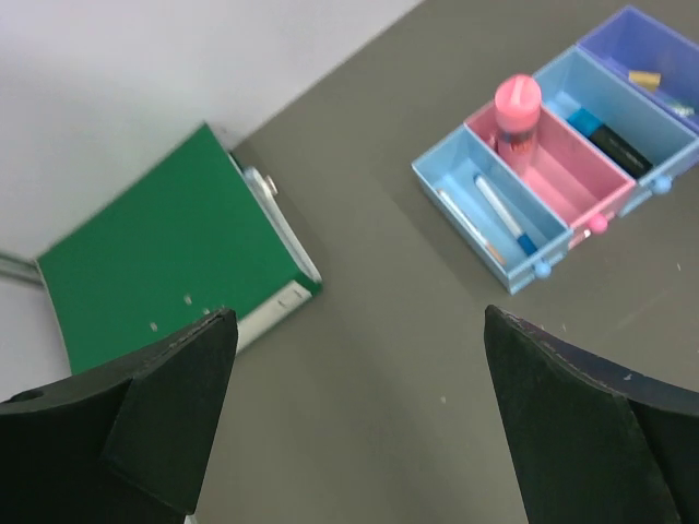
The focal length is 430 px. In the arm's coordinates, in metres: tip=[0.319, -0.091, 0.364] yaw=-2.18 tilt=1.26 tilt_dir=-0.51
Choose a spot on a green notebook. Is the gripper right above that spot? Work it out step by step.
Green notebook: at (194, 240)
Where the gripper would land: (453, 395)
Error right in the image ≈ -0.295 m
Error up in the image ≈ 0.185 m
Image right, in the arm's axes = (cos(yaw), sin(yaw)) = (cos(-2.18), sin(-2.18)) = (-0.572, -0.820)
Image up, in the arm's axes = (-sin(yaw), cos(yaw)) = (0.820, -0.572)
Move = error right · image right + error up · image up = -0.295 · (-0.572, -0.820) + 0.185 · (0.820, -0.572) = (0.320, 0.136) m
Target = tip + move = (0.319, -0.091) + (0.320, 0.136) = (0.639, 0.045) m
Distance to move = √(0.320² + 0.136²) = 0.348 m
Lined up (within 0.02 m)? 0.348 ≥ 0.02, so no
